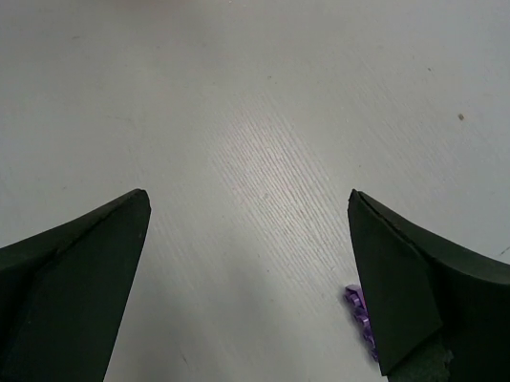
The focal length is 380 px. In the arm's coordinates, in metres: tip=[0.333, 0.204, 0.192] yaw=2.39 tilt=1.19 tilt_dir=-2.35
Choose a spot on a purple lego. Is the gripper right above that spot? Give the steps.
Purple lego: at (353, 295)
Going straight down, the gripper lands at: (240, 238)
Offset right in the image ≈ 0.093 m
Offset up in the image ≈ -0.044 m
Image right, in the arm's axes = (cos(yaw), sin(yaw)) = (cos(2.39), sin(2.39)) = (-0.731, 0.683)
Image up, in the arm's axes = (-sin(yaw), cos(yaw)) = (-0.683, -0.731)
Move = offset right × image right + offset up × image up = 0.093 × (-0.731, 0.683) + (-0.044) × (-0.683, -0.731) = (-0.038, 0.096) m
Goal = tip + move = (0.333, 0.204) + (-0.038, 0.096) = (0.295, 0.300) m
Length of the move = √((-0.038)² + 0.096²) = 0.103 m
Lined up (within 0.02 m)? 0.103 ≥ 0.02, so no
